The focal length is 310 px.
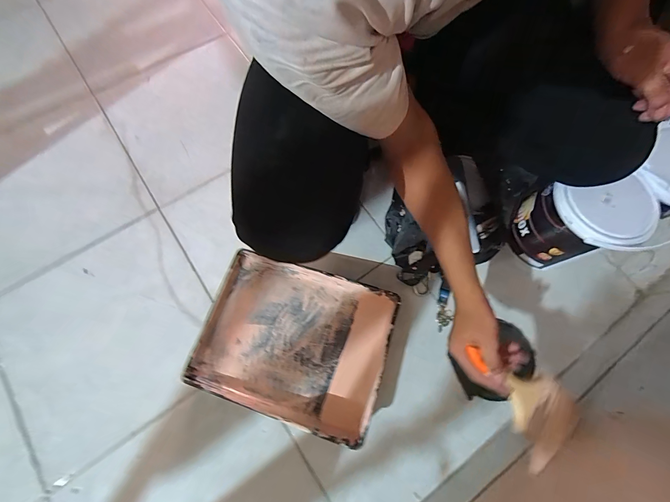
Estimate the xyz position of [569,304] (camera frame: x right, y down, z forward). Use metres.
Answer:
(0.520, 0.119, 0.682)

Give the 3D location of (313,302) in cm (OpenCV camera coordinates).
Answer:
(-4.4, 10.7, 63.8)

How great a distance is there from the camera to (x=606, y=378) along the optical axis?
54.8 cm

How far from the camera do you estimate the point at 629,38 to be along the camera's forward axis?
375 millimetres

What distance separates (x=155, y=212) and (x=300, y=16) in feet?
2.030

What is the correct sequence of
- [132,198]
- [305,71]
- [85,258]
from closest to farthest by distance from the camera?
[305,71]
[85,258]
[132,198]

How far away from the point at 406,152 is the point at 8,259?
0.814m

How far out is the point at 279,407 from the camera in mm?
575

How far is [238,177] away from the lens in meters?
0.367

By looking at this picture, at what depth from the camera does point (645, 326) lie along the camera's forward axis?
1.963ft

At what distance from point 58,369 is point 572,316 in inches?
42.26

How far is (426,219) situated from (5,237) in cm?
83.2

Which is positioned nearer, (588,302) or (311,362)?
(311,362)

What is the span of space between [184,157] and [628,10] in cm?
82.5

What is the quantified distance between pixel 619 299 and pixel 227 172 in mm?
946

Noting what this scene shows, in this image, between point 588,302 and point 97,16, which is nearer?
point 588,302

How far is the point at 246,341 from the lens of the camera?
603 mm

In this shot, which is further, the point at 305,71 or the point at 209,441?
the point at 209,441

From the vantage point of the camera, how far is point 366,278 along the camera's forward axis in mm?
691

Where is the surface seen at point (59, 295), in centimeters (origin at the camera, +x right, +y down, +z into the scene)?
(-57.3, 9.3, 63.9)

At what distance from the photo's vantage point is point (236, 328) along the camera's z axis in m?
0.611

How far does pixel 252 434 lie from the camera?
1.914ft

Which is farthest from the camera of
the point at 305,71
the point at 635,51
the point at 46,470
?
the point at 46,470
